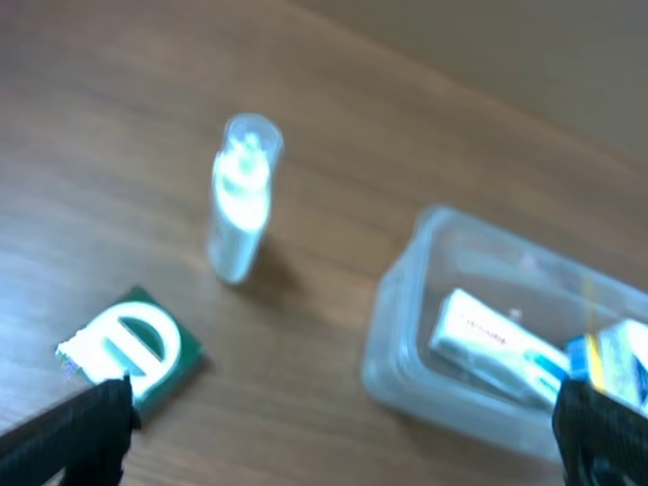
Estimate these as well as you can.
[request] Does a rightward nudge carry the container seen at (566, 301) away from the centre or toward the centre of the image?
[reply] away from the centre
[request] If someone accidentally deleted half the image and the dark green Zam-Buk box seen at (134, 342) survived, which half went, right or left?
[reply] right
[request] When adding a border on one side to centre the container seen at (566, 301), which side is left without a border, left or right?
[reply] left
